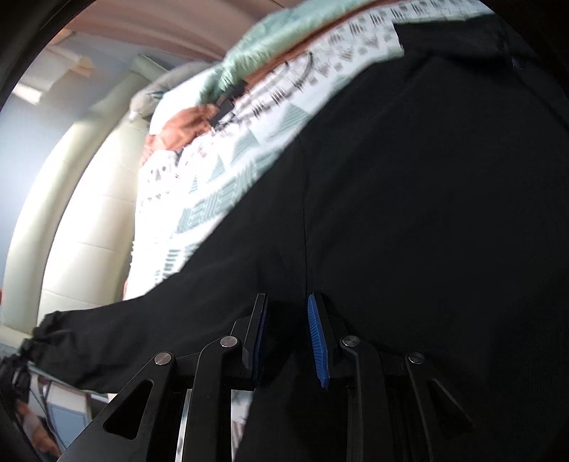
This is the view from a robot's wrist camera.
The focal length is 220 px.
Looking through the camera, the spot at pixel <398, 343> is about 86mm away.
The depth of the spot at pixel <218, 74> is 604mm.
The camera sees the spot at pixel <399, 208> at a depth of 109mm.
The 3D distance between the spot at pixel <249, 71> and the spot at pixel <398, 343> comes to 795mm.
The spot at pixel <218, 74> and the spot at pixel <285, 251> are 827mm apart.
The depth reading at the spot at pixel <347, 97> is 154mm.
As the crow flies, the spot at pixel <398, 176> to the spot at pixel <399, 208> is 21mm.
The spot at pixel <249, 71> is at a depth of 550mm.
